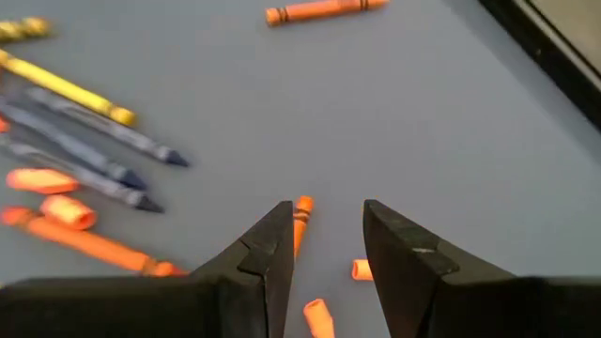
Question: Sorting the orange paper-wrapped crayon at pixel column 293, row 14 and the orange crayon stub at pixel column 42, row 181 by pixel row counted from the top, largest first, which ends up first in the list: the orange crayon stub or the orange paper-wrapped crayon?
Answer: The orange crayon stub

Question: Trimming the picture from its left side, which would disappear sooner: the orange paper-wrapped crayon or the orange crayon stub?
Answer: The orange crayon stub

Question: Which side of the orange crayon stub is the midpoint between the orange crayon stub and the orange paper-wrapped crayon, right or left?
Answer: Right

